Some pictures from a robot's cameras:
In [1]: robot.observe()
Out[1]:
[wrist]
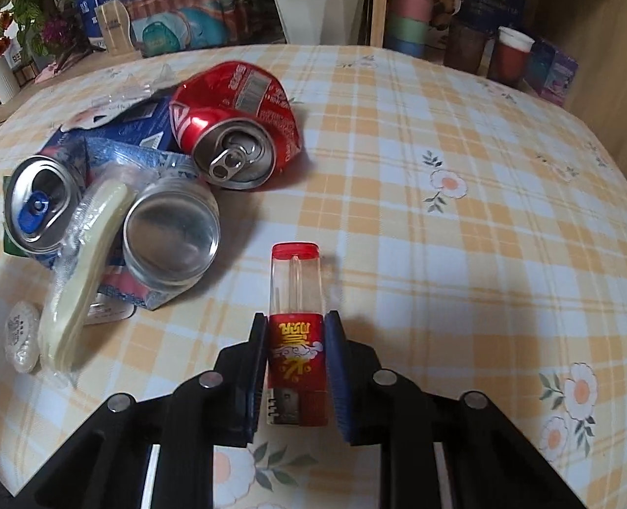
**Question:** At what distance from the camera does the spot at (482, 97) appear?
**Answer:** Approximately 30.5 centimetres.

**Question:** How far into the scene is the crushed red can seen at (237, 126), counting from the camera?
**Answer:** Approximately 15.3 centimetres.

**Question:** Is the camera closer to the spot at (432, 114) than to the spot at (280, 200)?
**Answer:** No.

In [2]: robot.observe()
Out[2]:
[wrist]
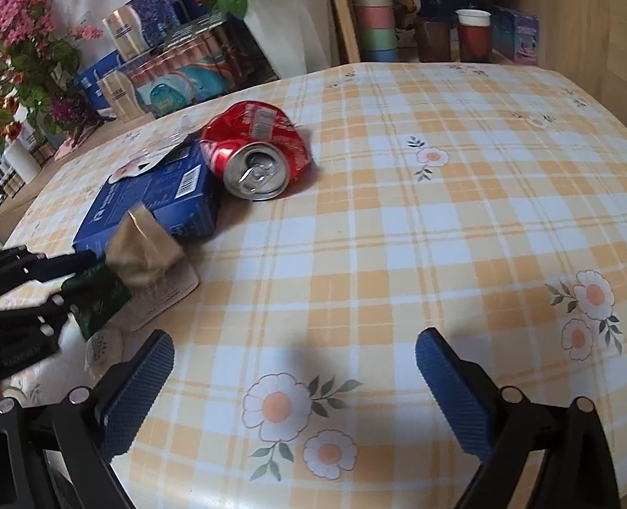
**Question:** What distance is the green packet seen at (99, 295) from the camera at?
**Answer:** Approximately 17.5 centimetres.

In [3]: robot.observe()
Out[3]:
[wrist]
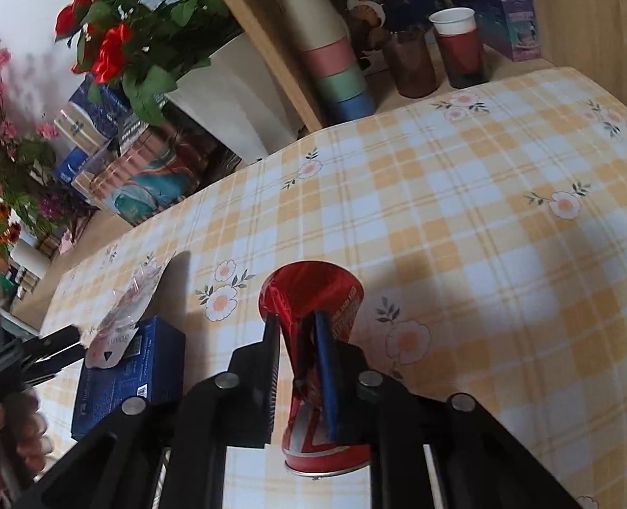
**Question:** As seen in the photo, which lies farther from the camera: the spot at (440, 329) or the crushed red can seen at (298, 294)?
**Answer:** The spot at (440, 329).

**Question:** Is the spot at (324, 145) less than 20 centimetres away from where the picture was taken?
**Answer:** No.

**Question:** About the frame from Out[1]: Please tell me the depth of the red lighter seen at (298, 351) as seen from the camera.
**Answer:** Approximately 11.1 centimetres.

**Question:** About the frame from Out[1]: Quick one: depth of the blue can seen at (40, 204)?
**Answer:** Approximately 10.5 centimetres.

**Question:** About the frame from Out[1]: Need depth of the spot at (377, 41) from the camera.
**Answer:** Approximately 35.5 centimetres.

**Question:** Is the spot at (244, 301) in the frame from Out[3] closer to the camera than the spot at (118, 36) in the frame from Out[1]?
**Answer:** Yes.

